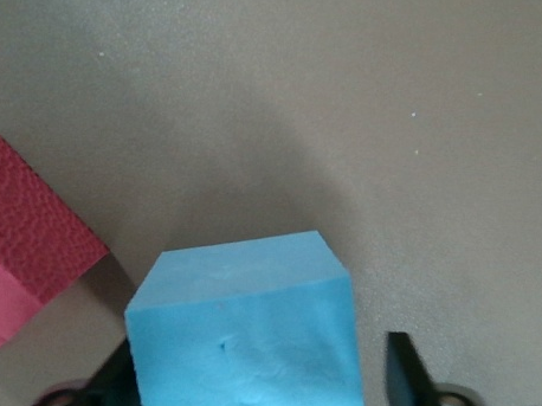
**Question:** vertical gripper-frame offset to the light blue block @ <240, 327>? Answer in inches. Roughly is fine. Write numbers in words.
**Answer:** up: one inch

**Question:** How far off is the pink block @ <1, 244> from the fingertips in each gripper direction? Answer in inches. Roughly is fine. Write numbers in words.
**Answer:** left: three inches, up: two inches, back: two inches

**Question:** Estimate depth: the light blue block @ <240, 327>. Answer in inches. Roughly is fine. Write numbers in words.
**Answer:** five inches

